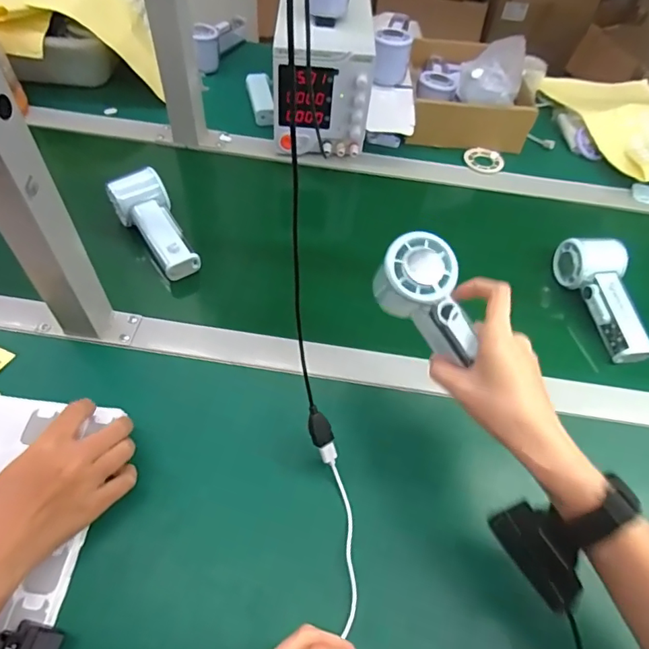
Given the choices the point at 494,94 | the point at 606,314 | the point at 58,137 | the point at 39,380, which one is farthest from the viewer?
the point at 58,137

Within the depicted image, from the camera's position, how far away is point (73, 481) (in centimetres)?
37.1

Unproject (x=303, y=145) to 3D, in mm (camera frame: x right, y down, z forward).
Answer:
(-30, -260, 711)

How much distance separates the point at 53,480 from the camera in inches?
14.31

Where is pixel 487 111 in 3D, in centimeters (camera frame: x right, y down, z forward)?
(23.1, -30.2, 69.4)

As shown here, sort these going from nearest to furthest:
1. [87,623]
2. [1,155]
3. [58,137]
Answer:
[1,155], [87,623], [58,137]

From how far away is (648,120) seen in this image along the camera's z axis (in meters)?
0.77

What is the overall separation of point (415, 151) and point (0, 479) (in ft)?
2.22

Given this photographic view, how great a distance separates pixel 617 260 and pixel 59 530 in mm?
613

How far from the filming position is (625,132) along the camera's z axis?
76.4 cm

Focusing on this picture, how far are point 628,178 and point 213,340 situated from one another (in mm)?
656

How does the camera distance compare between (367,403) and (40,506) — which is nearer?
(40,506)

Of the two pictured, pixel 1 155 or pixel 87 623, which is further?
pixel 87 623

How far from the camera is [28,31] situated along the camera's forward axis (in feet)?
2.27

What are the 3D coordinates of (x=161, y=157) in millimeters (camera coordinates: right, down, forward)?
(-284, -293, 856)

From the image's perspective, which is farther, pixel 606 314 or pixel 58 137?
pixel 58 137

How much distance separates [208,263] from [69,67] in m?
0.37

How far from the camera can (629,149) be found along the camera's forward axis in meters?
0.73

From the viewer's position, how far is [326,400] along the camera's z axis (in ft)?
2.04

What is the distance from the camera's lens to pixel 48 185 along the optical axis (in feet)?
1.25

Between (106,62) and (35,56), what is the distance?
0.340ft

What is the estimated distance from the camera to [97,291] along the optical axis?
47.6 cm

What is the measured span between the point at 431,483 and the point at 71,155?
73.8cm
